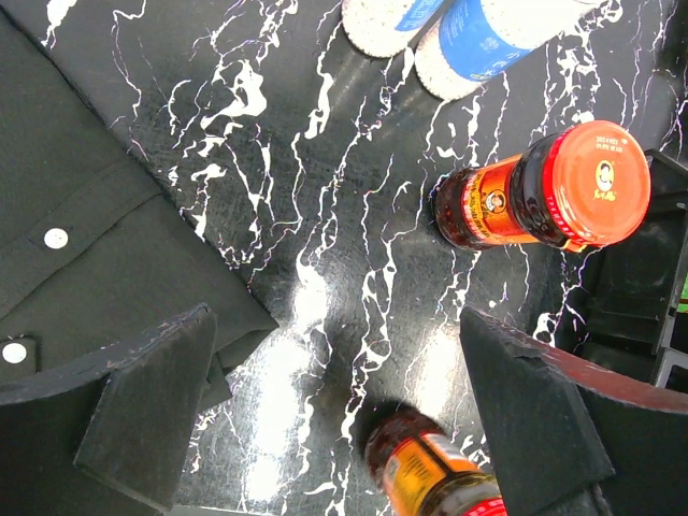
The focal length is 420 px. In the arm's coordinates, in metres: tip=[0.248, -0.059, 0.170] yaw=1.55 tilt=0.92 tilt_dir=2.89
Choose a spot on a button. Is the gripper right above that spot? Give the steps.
Button: pixel (56, 239)
Spot straight below the gripper: (278, 293)
Offset right in the image ≈ -0.131 m
Offset up in the image ≈ 0.032 m
Image right, in the arm's axes = (cos(yaw), sin(yaw)) = (cos(1.55), sin(1.55)) = (0.021, 1.000)
Image up, in the arm's axes = (-sin(yaw), cos(yaw)) = (-1.000, 0.021)
Move = offset right · image right + offset up · image up = -0.131 · (0.021, 1.000) + 0.032 · (-1.000, 0.021) = (-0.035, -0.130) m
Target = tip + move = (0.248, -0.059) + (-0.035, -0.130) = (0.213, -0.189) m
Distance to move = √((-0.035)² + (-0.130)²) = 0.135 m
Lined up (within 0.02 m)? 0.135 ≥ 0.02, so no
